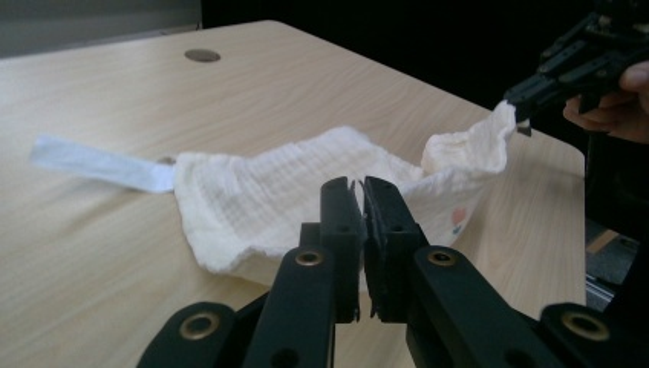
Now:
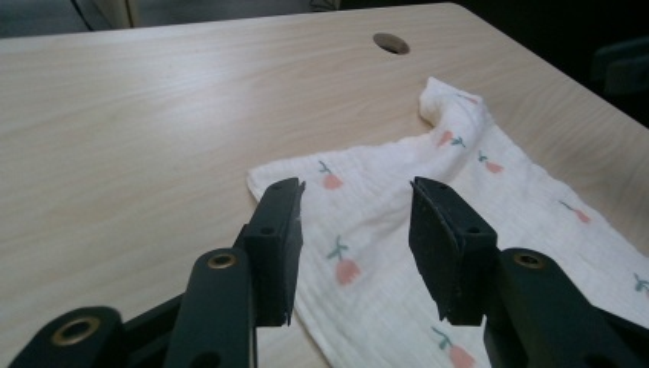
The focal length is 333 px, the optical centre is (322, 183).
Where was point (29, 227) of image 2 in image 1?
out of view
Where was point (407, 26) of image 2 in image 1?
[225, 41]
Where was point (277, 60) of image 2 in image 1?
[79, 82]
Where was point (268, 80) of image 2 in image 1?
[66, 97]
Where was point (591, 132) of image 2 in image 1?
[380, 92]
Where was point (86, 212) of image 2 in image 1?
out of view
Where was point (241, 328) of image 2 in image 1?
on the gripper
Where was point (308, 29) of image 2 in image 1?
[117, 55]
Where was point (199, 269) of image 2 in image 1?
on the gripper
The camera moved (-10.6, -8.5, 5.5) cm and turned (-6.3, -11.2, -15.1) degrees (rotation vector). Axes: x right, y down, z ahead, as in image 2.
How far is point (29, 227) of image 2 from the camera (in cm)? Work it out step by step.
Match in image 1: out of view, so can't triangulate
Depth by eye ≈ 17.6 cm
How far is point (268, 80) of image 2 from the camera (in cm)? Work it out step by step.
Match in image 1: (66, 97)
Lens distortion: small
Corrected for the turn = (66, 97) rotated by (6.3, 11.2, 15.1) degrees = (180, 17)
Disparity in x = 180 - 268 = -88 px
Pixels from centre = 180 - 322 = -142 px
Depth = (focal length * move right - pixels from centre * move ahead) / disparity = (333 * (-10.6) - (-142) * 5.5) / (-88) = (-3529.8 - (-781)) / (-88) = -2748.8 / (-88) = 31.2 cm
